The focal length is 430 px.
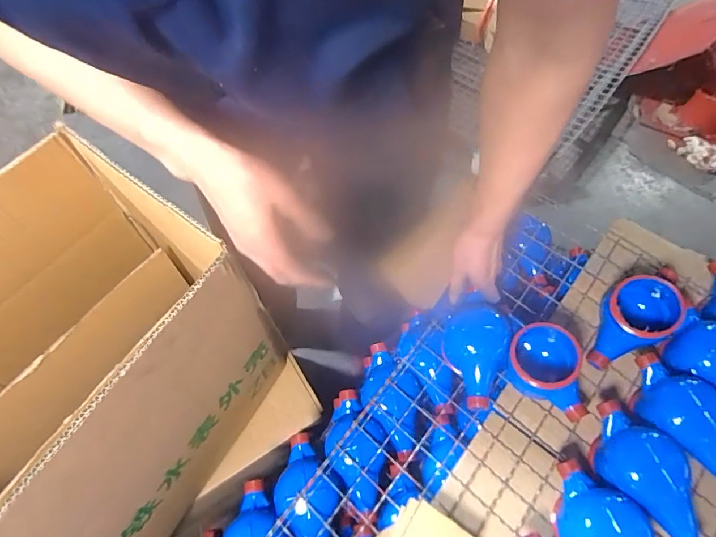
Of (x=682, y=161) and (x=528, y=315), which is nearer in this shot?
(x=528, y=315)

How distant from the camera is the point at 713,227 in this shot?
1291 millimetres

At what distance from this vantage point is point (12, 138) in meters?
1.52

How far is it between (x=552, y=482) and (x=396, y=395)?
0.690ft

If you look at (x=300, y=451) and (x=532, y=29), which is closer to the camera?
(x=532, y=29)

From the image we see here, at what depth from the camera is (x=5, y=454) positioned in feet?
1.56

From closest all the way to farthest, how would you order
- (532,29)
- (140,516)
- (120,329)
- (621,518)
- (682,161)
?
(532,29) < (621,518) < (140,516) < (120,329) < (682,161)

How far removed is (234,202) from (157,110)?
0.09 metres

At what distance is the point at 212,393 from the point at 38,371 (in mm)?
202

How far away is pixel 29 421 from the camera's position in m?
0.49

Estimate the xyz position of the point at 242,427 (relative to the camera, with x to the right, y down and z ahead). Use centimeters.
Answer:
(-18.4, 25.5, 68.6)

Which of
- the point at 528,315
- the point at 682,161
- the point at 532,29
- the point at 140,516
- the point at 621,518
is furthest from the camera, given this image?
the point at 682,161

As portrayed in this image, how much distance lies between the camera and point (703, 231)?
1.29 metres

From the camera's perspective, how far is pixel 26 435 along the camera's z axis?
1.606ft

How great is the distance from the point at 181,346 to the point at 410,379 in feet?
1.04

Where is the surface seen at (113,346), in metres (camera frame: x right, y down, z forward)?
(-0.317, 0.101, 0.556)

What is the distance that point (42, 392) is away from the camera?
507 mm

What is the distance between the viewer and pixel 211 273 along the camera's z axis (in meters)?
0.39

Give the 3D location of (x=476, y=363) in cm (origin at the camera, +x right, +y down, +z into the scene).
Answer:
(14.4, 11.6, 52.2)

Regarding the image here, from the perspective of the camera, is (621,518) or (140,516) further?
(140,516)

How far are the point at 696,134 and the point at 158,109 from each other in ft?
5.76

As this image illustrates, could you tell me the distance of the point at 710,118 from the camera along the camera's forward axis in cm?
145.7

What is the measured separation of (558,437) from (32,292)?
67.8 cm
